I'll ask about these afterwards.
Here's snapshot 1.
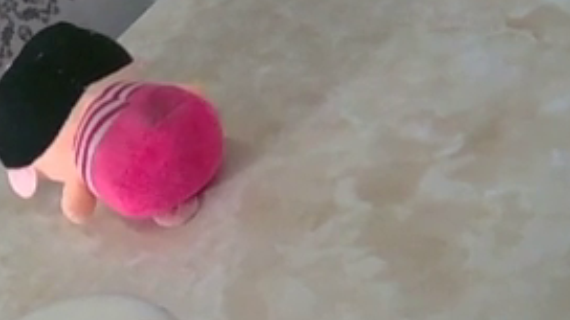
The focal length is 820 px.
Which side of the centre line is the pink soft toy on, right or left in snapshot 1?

left

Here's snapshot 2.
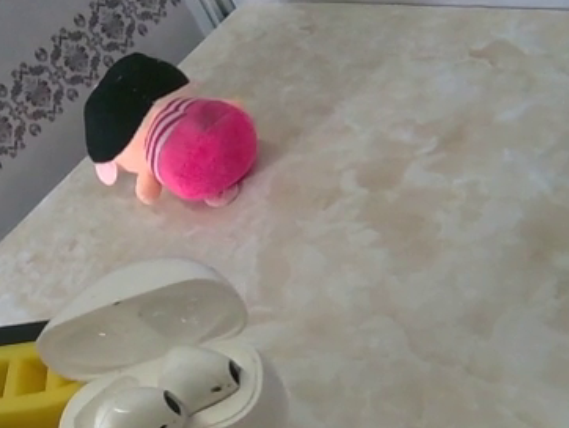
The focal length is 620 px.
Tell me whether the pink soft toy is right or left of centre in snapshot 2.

left

